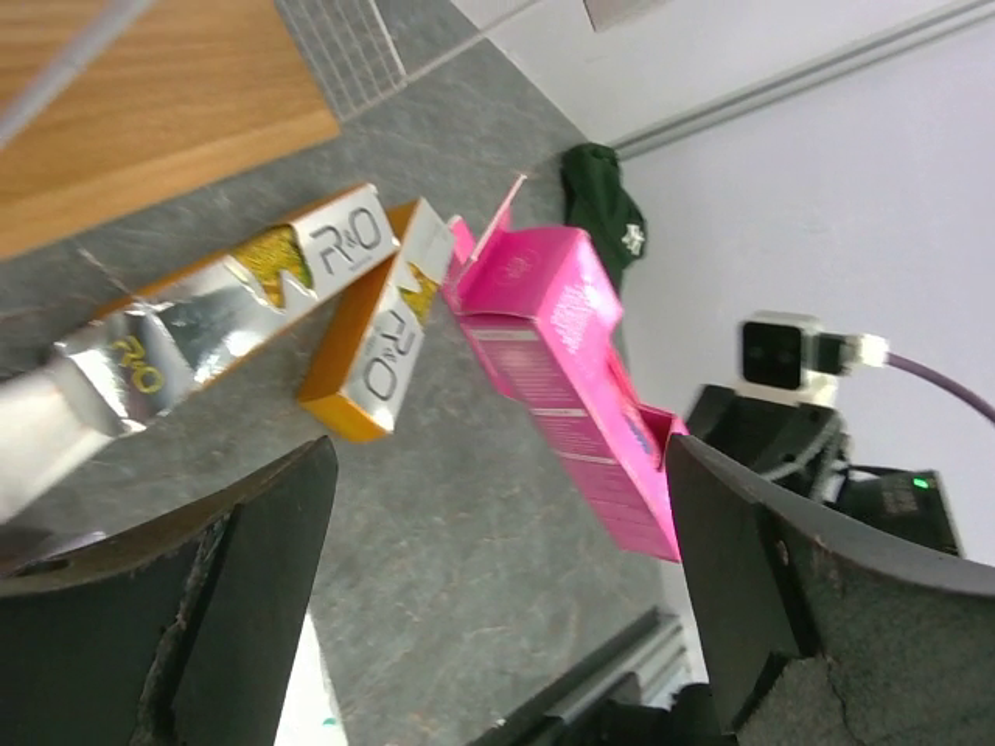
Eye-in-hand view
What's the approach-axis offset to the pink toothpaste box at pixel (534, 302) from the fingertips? 1.8 inches from the fingertips.
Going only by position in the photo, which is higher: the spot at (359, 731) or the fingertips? In the photo, the fingertips appear higher than the spot at (359, 731).
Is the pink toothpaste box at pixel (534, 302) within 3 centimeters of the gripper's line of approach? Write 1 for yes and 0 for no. 1
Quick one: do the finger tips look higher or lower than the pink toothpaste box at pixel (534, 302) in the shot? In the shot, the finger tips appear lower than the pink toothpaste box at pixel (534, 302).
